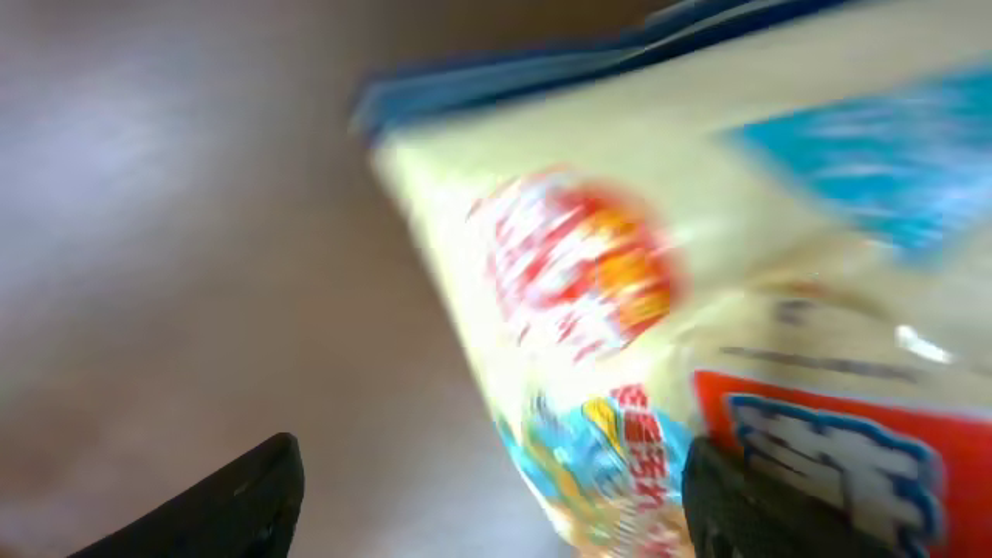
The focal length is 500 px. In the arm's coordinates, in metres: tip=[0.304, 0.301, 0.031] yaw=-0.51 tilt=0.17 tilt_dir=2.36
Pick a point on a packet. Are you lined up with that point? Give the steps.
Packet: pixel (667, 264)
Going straight down, the gripper lands at: (517, 355)
Gap right in the image: about 0.028 m
Gap up in the image: about 0.038 m
Image right, in the arm's axes = (cos(yaw), sin(yaw)) = (cos(-0.51), sin(-0.51)) = (0.873, -0.488)
Image up, in the arm's axes = (-sin(yaw), cos(yaw)) = (0.488, 0.873)
Move = gap right * image right + gap up * image up = 0.028 * (0.873, -0.488) + 0.038 * (0.488, 0.873) = (0.043, 0.020) m
Goal = tip + move = (0.304, 0.301) + (0.043, 0.020) = (0.347, 0.321) m
Length of the move = sqrt(0.043^2 + 0.020^2) = 0.047 m
Lined up (within 0.02 m)? 0.047 >= 0.02, so no
